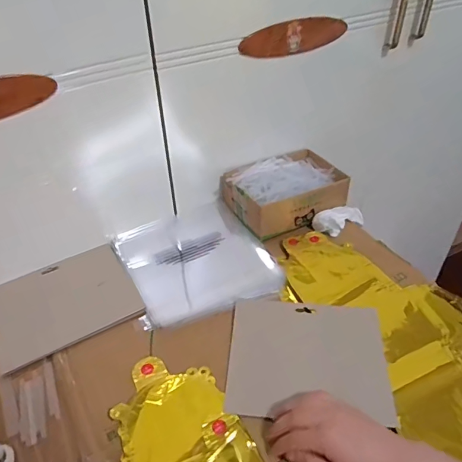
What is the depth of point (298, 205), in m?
0.690
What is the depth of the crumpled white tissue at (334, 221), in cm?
71.8
